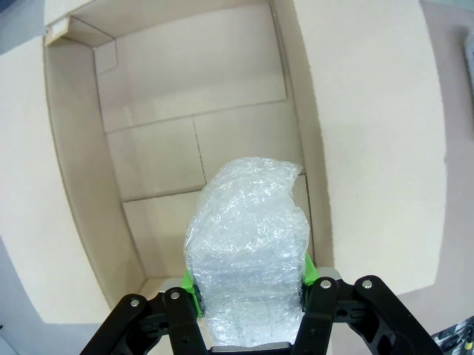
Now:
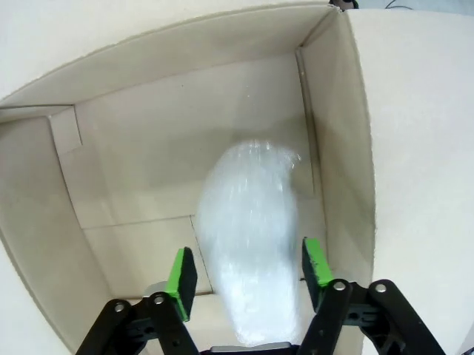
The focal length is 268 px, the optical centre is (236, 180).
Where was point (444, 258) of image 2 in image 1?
[378, 104]
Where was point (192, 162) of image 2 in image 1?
[197, 73]
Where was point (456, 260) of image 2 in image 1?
[393, 110]
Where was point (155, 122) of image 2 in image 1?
[173, 47]
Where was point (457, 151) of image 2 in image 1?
[364, 24]
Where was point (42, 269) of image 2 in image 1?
[70, 143]
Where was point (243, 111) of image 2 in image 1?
[234, 38]
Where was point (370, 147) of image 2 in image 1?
[299, 19]
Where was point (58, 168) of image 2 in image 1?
[95, 85]
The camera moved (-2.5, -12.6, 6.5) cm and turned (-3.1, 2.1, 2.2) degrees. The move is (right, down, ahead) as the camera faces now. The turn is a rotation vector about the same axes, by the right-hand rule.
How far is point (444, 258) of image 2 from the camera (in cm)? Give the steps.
Match in image 1: (378, 104)
Lens distortion: too large to triangulate
Depth by eye ~ 12.9 cm
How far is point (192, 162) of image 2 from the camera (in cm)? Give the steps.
Match in image 1: (197, 73)
Lens distortion: too large to triangulate
Depth by eye ~ 22.8 cm
